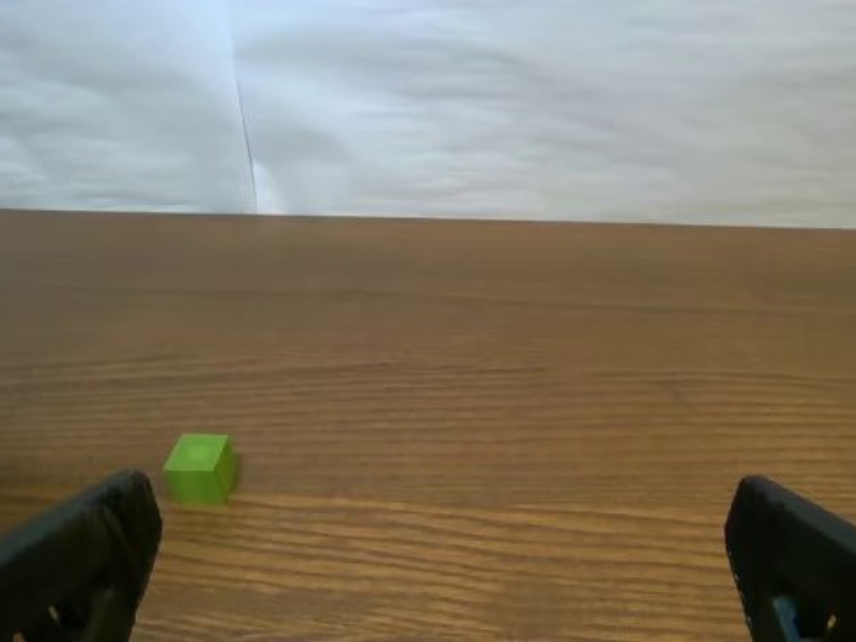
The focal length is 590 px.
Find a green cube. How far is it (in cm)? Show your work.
Position in the image: (202, 462)
Endpoints: (164, 469), (234, 469)
Apparent span = 234 − 164 = 70 px
True span ≈ 3.4 cm
Depth = focal length × true span / apparent span = 590 × 3.4 / 70 = 28.7 cm
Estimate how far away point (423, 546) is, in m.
0.289
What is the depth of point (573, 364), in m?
0.417
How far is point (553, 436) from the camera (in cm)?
35.6
